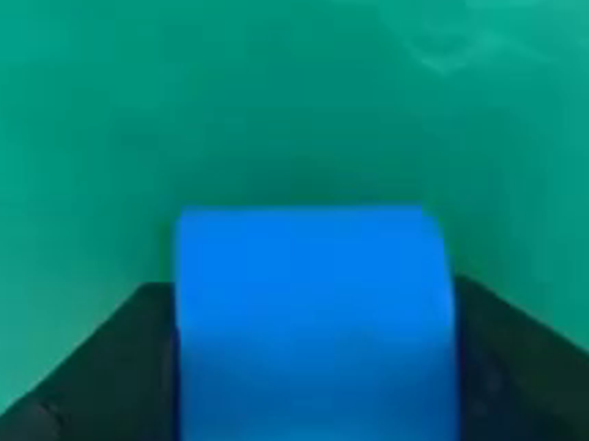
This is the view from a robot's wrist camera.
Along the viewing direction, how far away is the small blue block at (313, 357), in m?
0.089 metres
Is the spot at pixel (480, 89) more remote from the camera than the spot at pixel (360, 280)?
Yes
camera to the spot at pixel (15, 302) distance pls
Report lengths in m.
0.123 metres
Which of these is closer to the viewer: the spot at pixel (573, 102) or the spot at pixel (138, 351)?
The spot at pixel (138, 351)
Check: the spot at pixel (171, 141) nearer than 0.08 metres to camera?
No
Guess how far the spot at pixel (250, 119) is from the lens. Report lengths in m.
0.113 metres
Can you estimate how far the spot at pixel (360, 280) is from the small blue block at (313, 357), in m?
0.009 metres
